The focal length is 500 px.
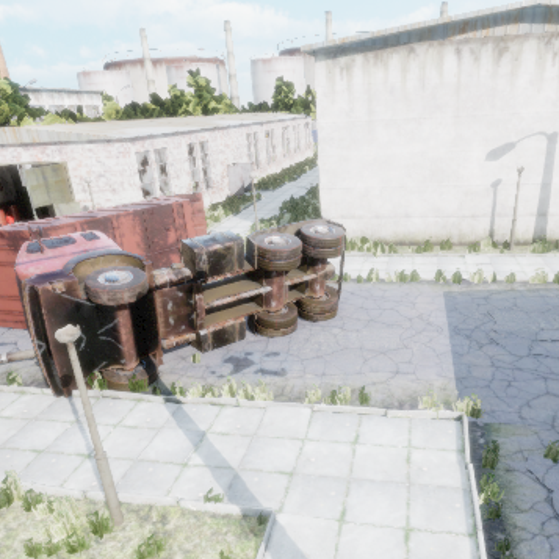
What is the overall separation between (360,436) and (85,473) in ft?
16.9

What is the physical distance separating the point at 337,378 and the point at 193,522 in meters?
5.06

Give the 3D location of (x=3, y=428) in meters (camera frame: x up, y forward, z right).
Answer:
(-3.20, 10.74, -5.81)

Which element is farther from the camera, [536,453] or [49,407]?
[49,407]

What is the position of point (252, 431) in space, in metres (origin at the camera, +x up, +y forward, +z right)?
(-3.08, 9.84, -0.51)

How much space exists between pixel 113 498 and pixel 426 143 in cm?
1841

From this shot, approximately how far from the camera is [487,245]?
69.7ft

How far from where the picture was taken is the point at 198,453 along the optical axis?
30.6 feet

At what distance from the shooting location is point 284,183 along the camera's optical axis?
4402 cm

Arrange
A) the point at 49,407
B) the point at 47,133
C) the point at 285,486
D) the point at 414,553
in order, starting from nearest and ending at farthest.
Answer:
the point at 414,553 → the point at 285,486 → the point at 49,407 → the point at 47,133

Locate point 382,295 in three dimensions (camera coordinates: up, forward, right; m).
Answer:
(-0.59, 16.74, 3.53)

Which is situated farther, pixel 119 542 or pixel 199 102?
pixel 199 102

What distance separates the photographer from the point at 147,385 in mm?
12007

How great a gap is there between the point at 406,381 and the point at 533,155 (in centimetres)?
1368

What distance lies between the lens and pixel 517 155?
66.8 feet

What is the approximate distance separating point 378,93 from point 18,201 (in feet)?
84.9

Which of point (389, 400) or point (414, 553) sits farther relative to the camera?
point (389, 400)

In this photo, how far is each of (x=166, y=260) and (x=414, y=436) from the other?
11527 millimetres

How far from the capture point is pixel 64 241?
13.5 metres

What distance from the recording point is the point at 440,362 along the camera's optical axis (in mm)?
11943

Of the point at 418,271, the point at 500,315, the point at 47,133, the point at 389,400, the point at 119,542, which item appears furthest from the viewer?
the point at 47,133

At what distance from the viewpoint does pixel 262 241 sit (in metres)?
13.4

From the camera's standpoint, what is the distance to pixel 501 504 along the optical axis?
7045 millimetres
